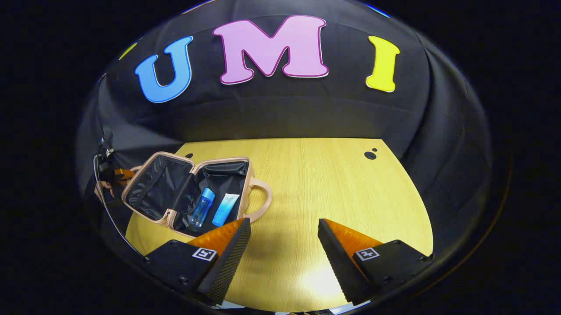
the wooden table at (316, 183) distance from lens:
44.5 centimetres
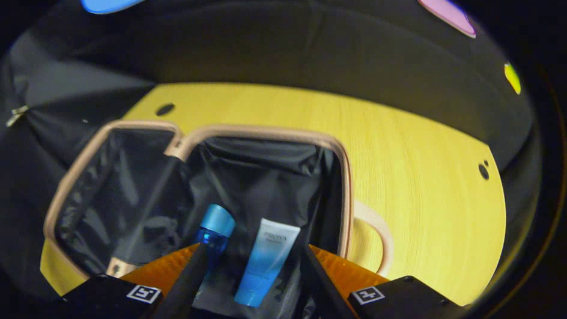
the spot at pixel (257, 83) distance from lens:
44.3 centimetres
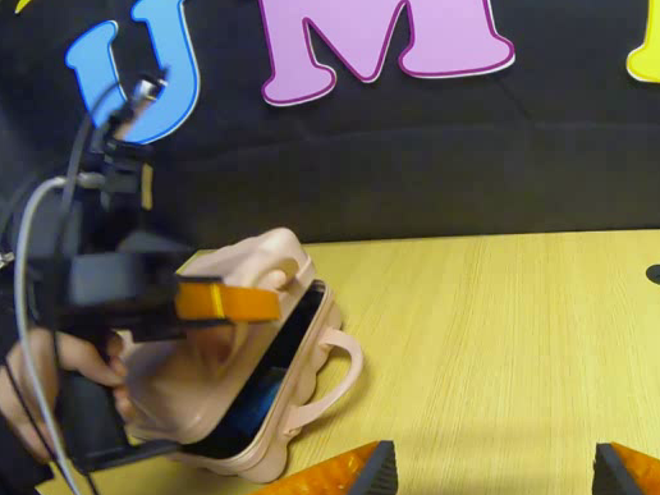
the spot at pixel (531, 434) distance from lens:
33.5 centimetres
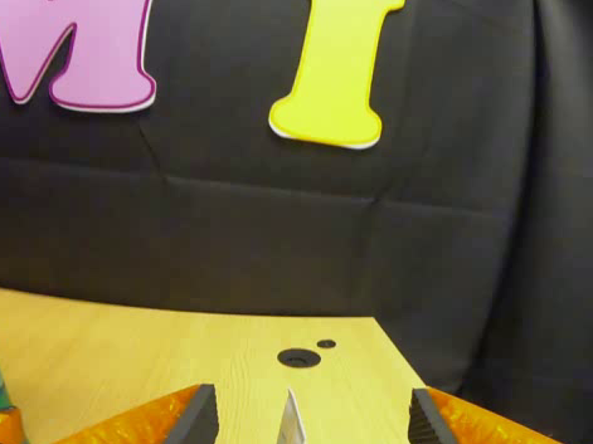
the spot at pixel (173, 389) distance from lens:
38.8 centimetres
